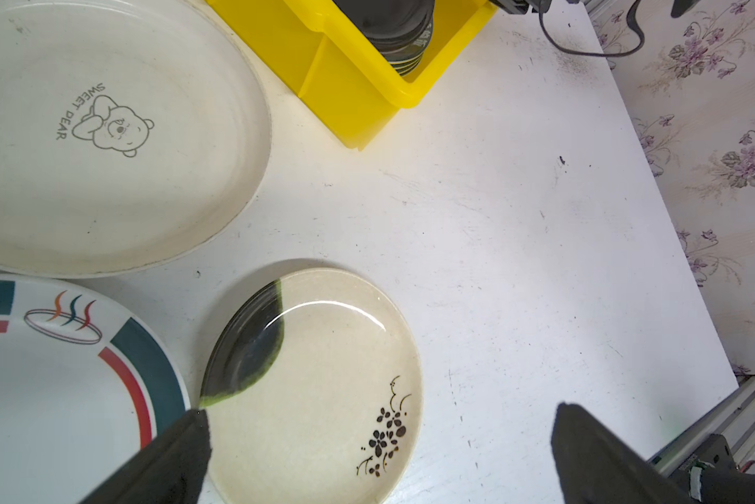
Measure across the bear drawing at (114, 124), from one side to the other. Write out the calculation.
Actual size: about 3.1 cm
Opposite edges: (102, 148), (124, 106)
Size in pixels = sqrt((124 - 102)^2 + (148 - 106)^2) = 47 px
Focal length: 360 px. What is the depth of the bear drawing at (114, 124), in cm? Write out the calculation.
Distance = focal length * actual size / size in pixels = 360 * 3.1 / 47 = 23.7 cm
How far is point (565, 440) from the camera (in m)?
0.090
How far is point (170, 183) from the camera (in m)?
0.242
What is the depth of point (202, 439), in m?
0.092
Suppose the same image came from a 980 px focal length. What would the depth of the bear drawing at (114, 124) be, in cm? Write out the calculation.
Distance = focal length * actual size / size in pixels = 980 * 3.1 / 47 = 64.6 cm
